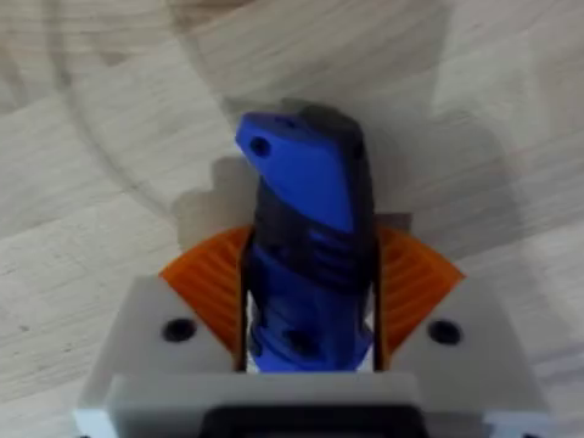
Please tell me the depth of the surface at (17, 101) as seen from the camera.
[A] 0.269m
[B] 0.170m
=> [B] 0.170m
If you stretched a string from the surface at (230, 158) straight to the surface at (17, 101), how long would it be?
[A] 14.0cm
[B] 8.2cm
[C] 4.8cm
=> [B] 8.2cm
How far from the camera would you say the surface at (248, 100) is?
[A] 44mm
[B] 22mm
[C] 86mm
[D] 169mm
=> [D] 169mm
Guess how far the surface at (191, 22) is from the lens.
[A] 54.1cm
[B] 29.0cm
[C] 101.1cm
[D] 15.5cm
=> [D] 15.5cm
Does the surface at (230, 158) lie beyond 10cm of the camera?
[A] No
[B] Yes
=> [B] Yes
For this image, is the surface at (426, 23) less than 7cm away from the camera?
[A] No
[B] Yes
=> [A] No
